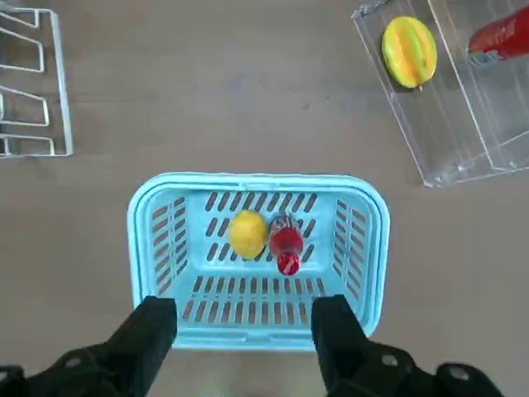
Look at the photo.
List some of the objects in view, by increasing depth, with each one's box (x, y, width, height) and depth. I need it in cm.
1. red soda can: [468, 6, 61, 61], 37.2 cm
2. small red bottle: [269, 213, 34, 62], 43.7 cm
3. yellow lemon: [382, 17, 55, 71], 46.0 cm
4. yellow lemon: [228, 210, 40, 50], 51.9 cm
5. light blue plastic basket: [127, 173, 262, 178], 52.9 cm
6. clear plastic tray: [352, 0, 177, 186], 53.7 cm
7. white wire rack: [0, 1, 74, 158], 54.0 cm

